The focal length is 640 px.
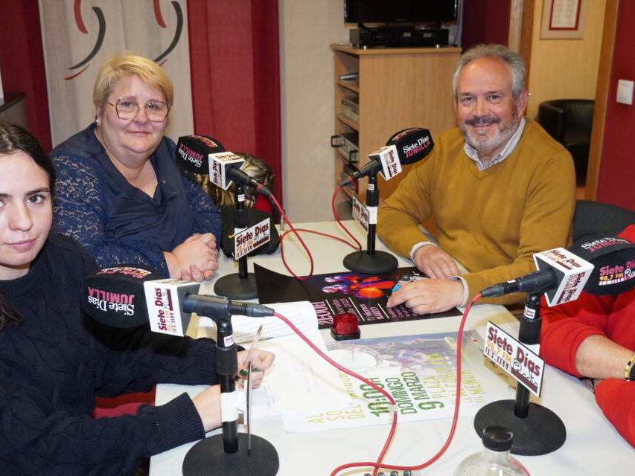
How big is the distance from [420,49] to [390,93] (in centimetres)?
29

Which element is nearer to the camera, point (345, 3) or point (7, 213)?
point (7, 213)

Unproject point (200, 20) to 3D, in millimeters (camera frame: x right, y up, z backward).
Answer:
(-718, 1338, -3951)

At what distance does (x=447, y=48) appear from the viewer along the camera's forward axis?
365cm

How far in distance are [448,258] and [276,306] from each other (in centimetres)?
58

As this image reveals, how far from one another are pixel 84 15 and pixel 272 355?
3.18 metres

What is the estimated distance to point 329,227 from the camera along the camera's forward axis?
2287mm

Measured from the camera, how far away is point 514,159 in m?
2.02

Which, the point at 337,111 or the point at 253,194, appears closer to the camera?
the point at 253,194

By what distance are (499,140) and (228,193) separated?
1.17m

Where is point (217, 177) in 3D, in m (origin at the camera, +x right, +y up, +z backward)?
(-0.26, 0.16, -1.70)

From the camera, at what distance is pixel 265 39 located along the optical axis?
13.4ft

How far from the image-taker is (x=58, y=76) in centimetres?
388

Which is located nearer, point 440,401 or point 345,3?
point 440,401

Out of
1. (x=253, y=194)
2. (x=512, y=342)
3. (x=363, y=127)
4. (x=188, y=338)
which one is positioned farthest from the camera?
(x=363, y=127)

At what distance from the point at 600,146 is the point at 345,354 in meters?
2.31

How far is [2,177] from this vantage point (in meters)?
1.18

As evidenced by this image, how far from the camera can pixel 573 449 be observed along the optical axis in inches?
43.5

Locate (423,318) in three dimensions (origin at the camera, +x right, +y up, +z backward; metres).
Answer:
(0.26, -0.20, -1.57)

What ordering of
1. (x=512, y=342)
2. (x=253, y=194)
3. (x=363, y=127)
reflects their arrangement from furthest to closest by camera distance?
(x=363, y=127) > (x=253, y=194) > (x=512, y=342)

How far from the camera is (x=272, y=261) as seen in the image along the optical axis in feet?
6.49

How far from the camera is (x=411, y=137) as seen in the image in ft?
6.02

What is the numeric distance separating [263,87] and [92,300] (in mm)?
3426
